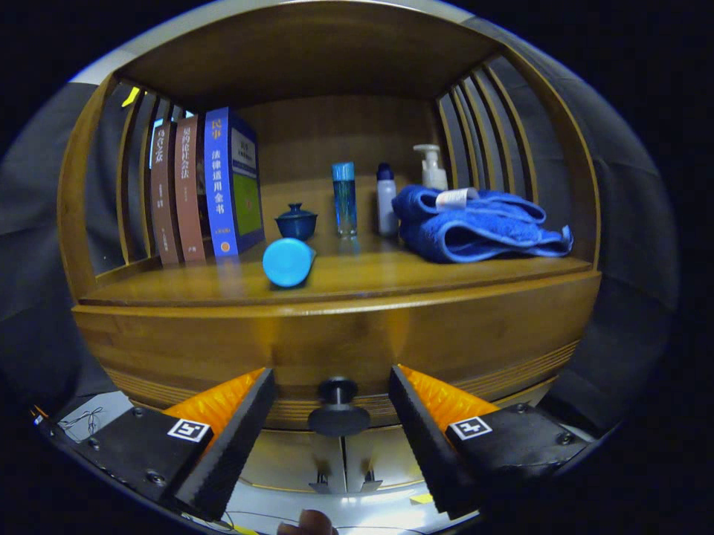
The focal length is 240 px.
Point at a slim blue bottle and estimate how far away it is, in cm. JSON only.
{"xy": [344, 197], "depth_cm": 36.5}
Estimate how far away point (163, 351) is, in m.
0.134
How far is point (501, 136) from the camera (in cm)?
22.1
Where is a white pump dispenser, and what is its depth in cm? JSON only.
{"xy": [432, 166], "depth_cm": 34.9}
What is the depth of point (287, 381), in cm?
13.9
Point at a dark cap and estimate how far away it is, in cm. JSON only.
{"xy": [385, 172], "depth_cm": 35.1}
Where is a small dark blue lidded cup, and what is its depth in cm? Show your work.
Position in the image: (296, 221)
Edge pixels: (276, 217), (315, 224)
Apparent size = sqrt((315 - 276)**2 + (224 - 217)**2) = 40 px
Actual size ~ 6.2 cm
Distance = focal length * actual size / apparent size = 240 * 6.2 / 40 = 37.2 cm
